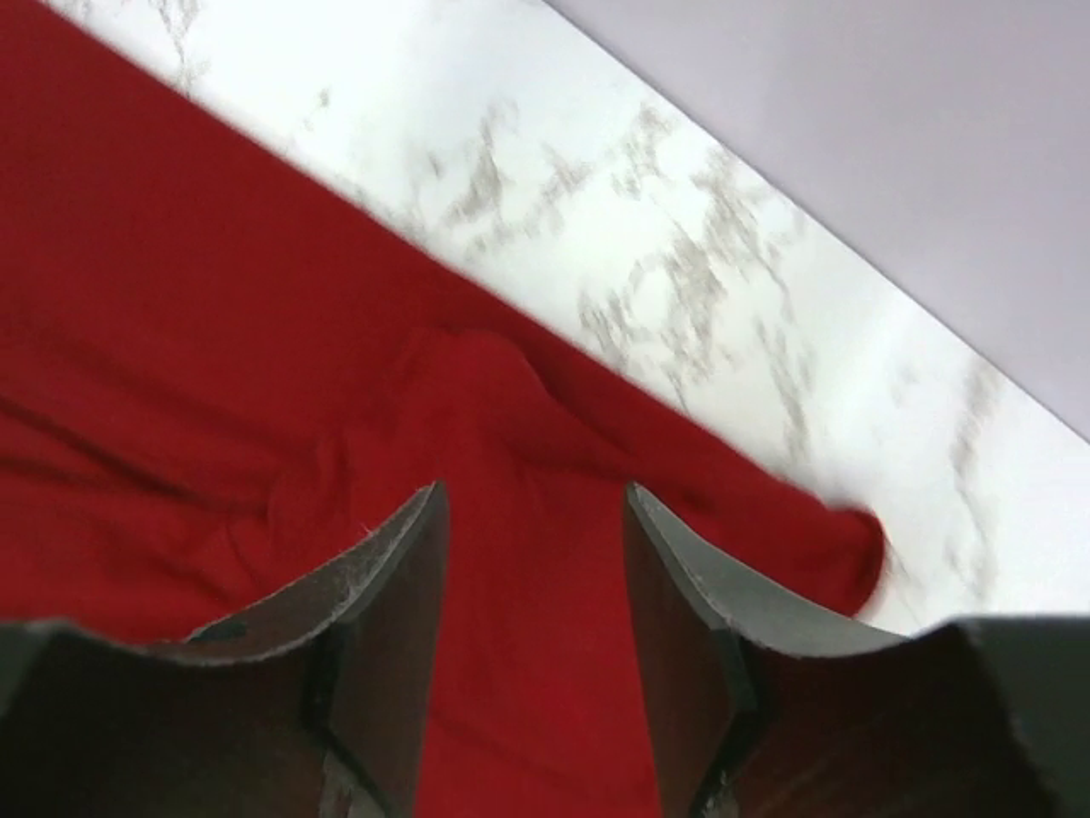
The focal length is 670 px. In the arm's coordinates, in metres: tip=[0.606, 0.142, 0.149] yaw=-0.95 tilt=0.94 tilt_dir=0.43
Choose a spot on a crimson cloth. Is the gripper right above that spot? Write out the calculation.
Crimson cloth: pixel (240, 370)
Spot straight below the gripper: (461, 479)
Gap right in the image ≈ -0.081 m
Gap up in the image ≈ 0.041 m
Image right, in the arm's axes = (cos(yaw), sin(yaw)) = (cos(-0.95), sin(-0.95)) = (0.582, -0.813)
Image up, in the arm's axes = (-sin(yaw), cos(yaw)) = (0.813, 0.582)
Move = gap right · image right + gap up · image up = -0.081 · (0.582, -0.813) + 0.041 · (0.813, 0.582) = (-0.014, 0.090) m
New position = tip + move = (0.606, 0.142) + (-0.014, 0.090) = (0.592, 0.232) m
Length of the move = √((-0.014)² + 0.090²) = 0.091 m
Lined up (within 0.02 m)? 0.091 ≥ 0.02, so no
